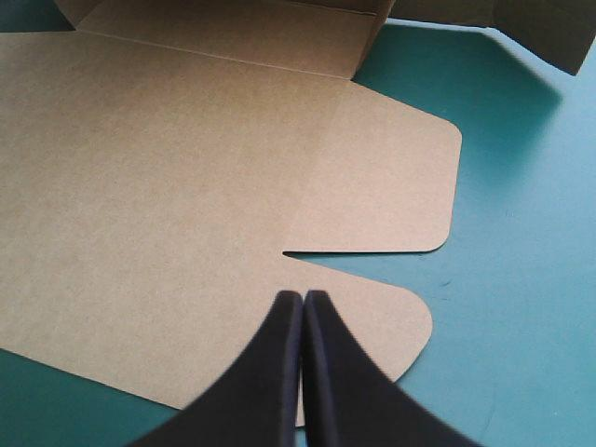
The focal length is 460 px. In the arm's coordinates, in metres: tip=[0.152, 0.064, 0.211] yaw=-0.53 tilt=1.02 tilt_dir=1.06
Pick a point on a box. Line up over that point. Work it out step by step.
Box: at (186, 168)
Where the gripper would land: (301, 430)
Gap right in the image ≈ -0.082 m
Gap up in the image ≈ 0.164 m
Image right, in the arm's axes = (cos(yaw), sin(yaw)) = (cos(-0.53), sin(-0.53)) = (0.863, -0.506)
Image up, in the arm's axes = (-sin(yaw), cos(yaw)) = (0.506, 0.863)
Move = gap right × image right + gap up × image up = -0.082 × (0.863, -0.506) + 0.164 × (0.506, 0.863) = (0.012, 0.183) m
New position = tip + move = (0.152, 0.064) + (0.012, 0.183) = (0.164, 0.247) m
Length of the move = √(0.012² + 0.183²) = 0.183 m
Lined up already (within 0.02 m)? 0.183 ≥ 0.02, so no
